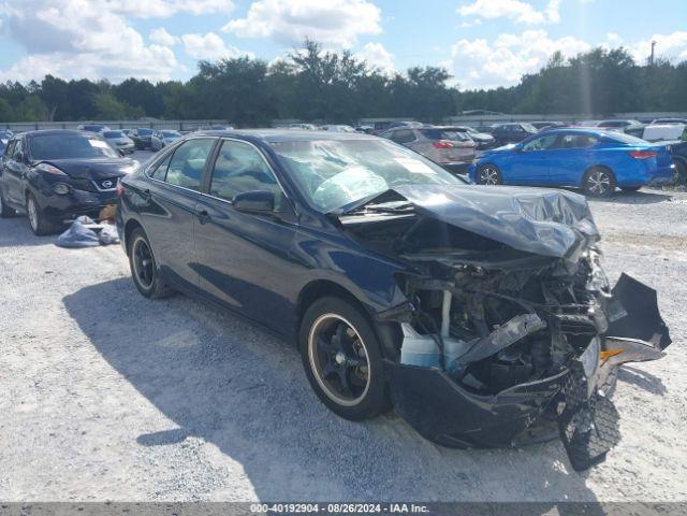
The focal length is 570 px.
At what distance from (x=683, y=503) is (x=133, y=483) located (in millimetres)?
2741

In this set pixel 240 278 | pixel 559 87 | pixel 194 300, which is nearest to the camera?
pixel 240 278

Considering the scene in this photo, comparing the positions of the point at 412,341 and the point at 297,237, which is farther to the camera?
the point at 297,237

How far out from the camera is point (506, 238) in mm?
2973

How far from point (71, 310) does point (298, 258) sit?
3174mm

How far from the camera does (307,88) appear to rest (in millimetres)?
64062

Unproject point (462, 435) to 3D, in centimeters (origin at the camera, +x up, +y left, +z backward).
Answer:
(-89, -59, -288)

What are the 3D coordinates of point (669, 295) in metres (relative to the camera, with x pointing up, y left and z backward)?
(-0.37, -3.27, -5.77)

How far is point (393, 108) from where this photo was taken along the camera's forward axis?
6506 centimetres

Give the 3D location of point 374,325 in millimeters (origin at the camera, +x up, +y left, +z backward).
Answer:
(-371, -169, -3182)

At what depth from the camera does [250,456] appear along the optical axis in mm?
3197

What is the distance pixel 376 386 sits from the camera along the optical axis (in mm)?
3244

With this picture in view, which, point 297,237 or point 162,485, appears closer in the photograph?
point 162,485

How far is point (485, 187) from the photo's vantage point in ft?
12.9

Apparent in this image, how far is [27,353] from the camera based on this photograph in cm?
464

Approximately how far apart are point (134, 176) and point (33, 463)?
346 centimetres

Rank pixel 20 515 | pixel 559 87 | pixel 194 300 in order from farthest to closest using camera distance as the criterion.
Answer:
pixel 559 87 → pixel 194 300 → pixel 20 515

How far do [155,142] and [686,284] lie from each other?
3484 centimetres

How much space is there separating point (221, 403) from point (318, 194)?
1.53 metres

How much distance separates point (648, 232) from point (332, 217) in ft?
24.1

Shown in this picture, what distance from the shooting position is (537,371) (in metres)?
2.95

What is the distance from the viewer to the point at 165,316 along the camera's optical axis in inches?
212

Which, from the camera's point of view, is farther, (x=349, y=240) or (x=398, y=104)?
(x=398, y=104)
